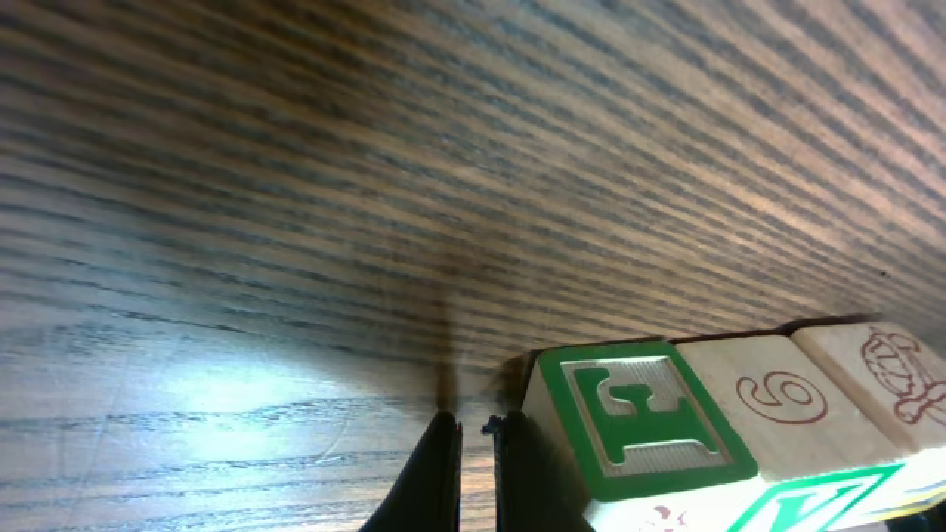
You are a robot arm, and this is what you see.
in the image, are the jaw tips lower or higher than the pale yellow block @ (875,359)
Lower.
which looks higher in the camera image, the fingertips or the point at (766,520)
The fingertips.
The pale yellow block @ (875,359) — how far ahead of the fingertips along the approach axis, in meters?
0.012m.
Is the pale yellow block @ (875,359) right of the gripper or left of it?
Right.
